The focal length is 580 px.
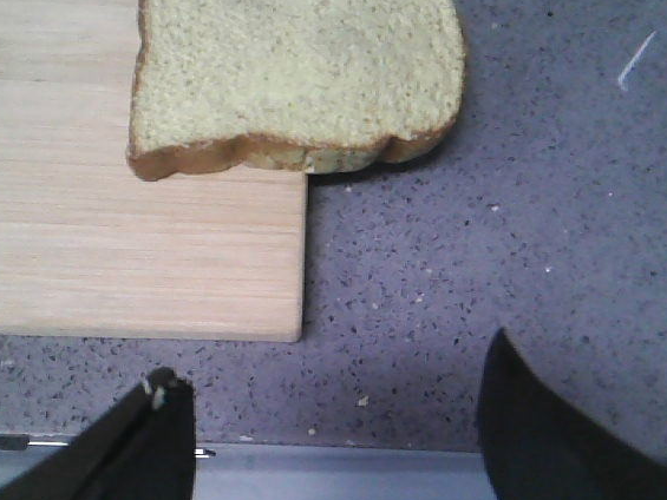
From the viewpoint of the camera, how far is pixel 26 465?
0.695 ft

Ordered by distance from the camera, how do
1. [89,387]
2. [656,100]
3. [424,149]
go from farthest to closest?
[656,100]
[424,149]
[89,387]

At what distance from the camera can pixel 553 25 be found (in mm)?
302

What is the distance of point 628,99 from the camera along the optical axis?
0.287 meters

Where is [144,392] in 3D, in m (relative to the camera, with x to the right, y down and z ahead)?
(-0.032, 0.024, 0.100)

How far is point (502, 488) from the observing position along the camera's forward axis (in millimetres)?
104

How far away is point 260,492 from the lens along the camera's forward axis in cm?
21.2

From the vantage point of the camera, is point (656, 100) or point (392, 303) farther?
point (656, 100)

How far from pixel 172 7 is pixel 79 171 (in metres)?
0.082

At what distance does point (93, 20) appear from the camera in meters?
0.268

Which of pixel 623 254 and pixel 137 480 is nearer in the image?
pixel 137 480

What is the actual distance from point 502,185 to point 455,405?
0.332 ft

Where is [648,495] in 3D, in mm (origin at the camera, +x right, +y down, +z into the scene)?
(37, 29, 69)

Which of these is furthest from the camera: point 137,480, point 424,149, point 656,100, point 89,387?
point 656,100

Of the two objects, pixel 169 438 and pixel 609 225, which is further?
pixel 609 225

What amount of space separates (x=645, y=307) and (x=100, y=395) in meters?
0.222

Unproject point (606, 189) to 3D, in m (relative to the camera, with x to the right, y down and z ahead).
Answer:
(0.123, -0.027, 0.267)

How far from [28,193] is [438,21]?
190 millimetres

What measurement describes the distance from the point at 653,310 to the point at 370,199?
0.127m

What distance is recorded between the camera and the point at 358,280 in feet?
0.802

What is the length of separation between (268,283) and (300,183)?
4.6cm

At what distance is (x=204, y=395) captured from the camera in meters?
0.224

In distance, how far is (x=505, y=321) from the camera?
24.1 cm
